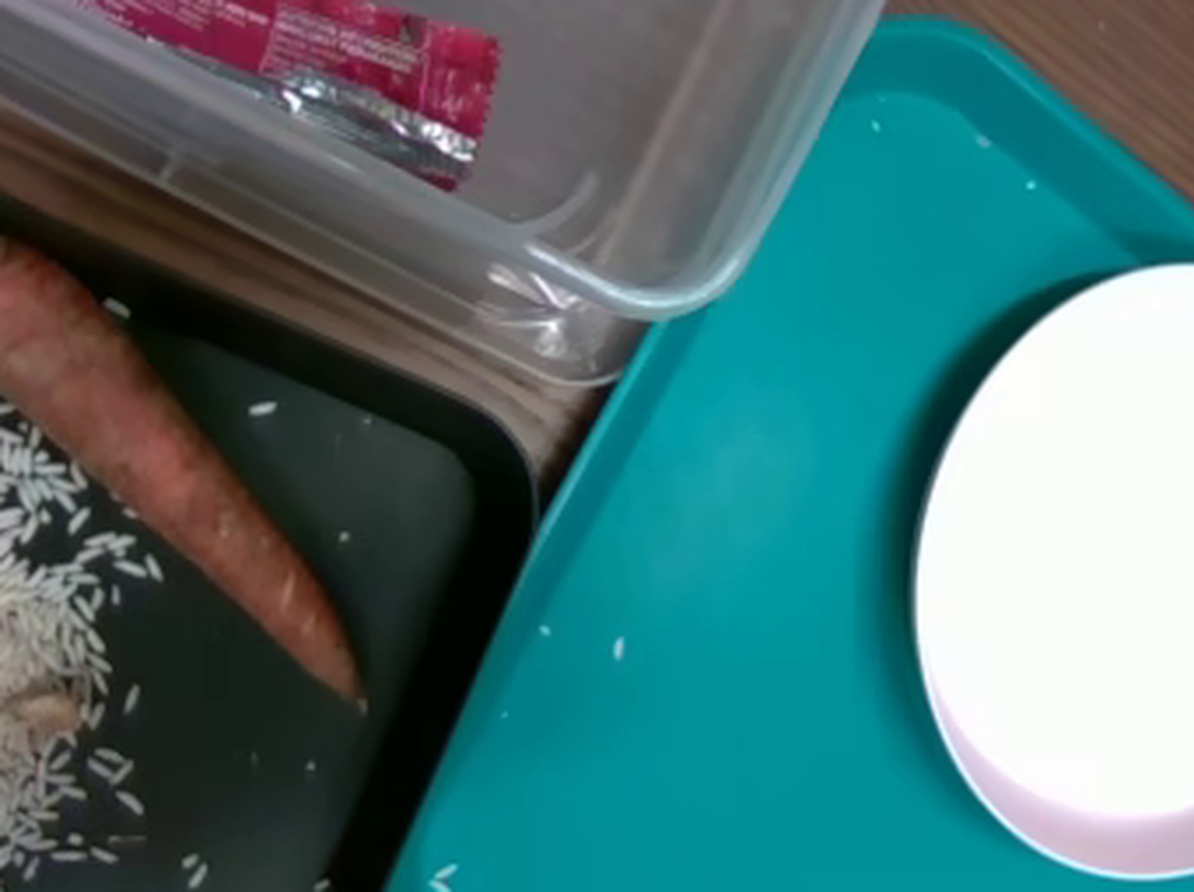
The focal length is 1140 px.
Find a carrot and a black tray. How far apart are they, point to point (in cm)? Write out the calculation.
Carrot: pixel (36, 334), depth ≈ 23.2 cm
Black tray: pixel (285, 778), depth ≈ 28.4 cm
Gap across the image ≈ 10.4 cm
Depth gap = 28.4 − 23.2 = 5.2 cm
Distance = √(gap across the image² + depth gap²) = √(10.4² + 5.2²) = 11.6 cm
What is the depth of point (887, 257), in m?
0.319
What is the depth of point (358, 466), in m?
0.279
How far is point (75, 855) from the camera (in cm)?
27.0
